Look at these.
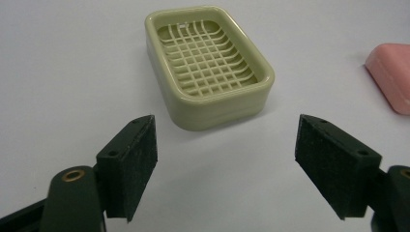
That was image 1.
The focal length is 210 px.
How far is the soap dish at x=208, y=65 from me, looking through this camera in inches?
approximately 7.4 inches
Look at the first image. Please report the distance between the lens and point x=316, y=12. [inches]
approximately 11.6 inches
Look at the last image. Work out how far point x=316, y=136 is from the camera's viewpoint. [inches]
approximately 3.4 inches
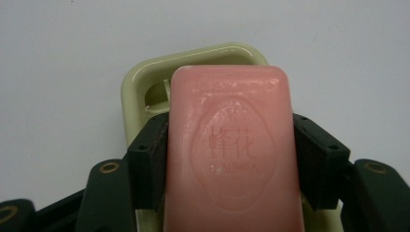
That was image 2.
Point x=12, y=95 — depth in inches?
approximately 5.8 inches
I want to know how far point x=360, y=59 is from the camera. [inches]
approximately 6.4 inches
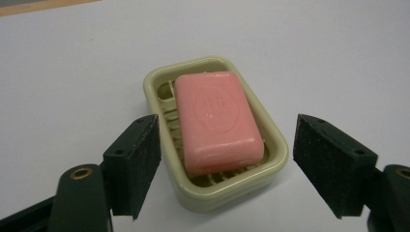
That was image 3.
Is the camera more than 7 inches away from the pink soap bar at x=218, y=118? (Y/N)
N
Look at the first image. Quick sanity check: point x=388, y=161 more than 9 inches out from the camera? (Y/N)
N
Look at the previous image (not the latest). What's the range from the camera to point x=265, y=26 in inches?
approximately 6.9 inches
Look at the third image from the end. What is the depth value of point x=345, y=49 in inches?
approximately 9.8 inches
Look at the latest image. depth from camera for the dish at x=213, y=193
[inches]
approximately 5.1 inches
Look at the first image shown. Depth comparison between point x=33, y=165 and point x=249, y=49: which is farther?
point x=249, y=49
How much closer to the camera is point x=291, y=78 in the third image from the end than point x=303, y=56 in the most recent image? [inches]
1.9 inches
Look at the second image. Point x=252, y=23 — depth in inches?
approximately 7.0 inches
